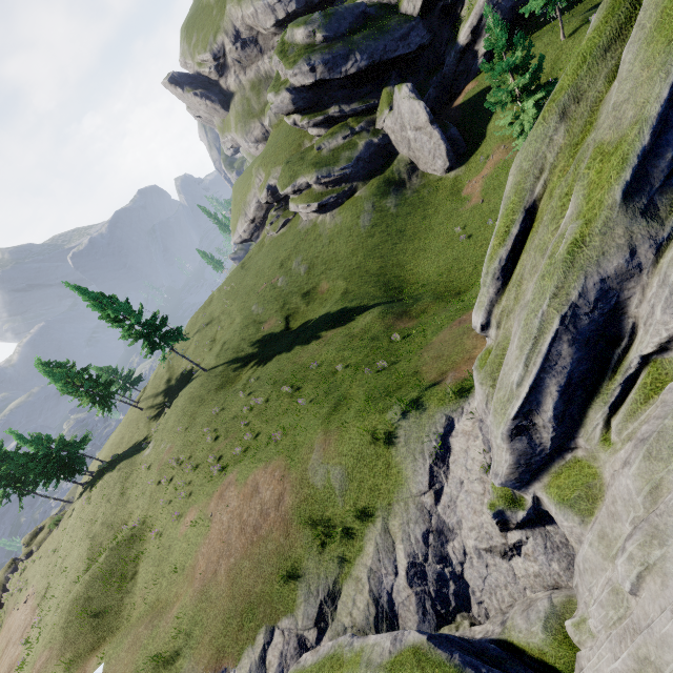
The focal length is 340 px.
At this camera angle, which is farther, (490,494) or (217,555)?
(217,555)

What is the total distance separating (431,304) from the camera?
2569 centimetres

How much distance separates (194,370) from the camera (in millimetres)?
44531

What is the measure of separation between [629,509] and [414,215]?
32.9 metres

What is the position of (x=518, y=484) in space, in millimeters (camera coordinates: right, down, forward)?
(4770, 3862, 8797)

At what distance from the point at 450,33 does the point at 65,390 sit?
194 feet

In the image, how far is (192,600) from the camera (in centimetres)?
1673

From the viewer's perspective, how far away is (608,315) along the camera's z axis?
6.14 metres

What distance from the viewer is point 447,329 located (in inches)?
789

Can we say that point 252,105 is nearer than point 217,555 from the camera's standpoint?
No

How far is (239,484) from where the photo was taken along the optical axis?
65.1ft

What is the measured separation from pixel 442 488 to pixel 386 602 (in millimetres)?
4746

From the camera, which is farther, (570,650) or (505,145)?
(505,145)

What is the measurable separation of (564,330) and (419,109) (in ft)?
110

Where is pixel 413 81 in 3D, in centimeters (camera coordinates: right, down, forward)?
(862, -2844, 3753)

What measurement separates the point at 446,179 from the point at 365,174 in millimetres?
10042

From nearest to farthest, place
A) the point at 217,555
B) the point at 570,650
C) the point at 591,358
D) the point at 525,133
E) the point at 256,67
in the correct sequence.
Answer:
the point at 591,358, the point at 570,650, the point at 217,555, the point at 525,133, the point at 256,67

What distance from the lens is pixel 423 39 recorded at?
111 ft

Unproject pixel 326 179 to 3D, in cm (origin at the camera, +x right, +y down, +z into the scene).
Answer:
(-119, -1879, 4022)

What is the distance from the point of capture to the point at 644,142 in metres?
5.03

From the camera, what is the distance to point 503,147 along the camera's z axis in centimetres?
2944

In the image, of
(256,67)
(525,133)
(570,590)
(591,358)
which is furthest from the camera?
(256,67)

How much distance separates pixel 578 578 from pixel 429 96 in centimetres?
4281
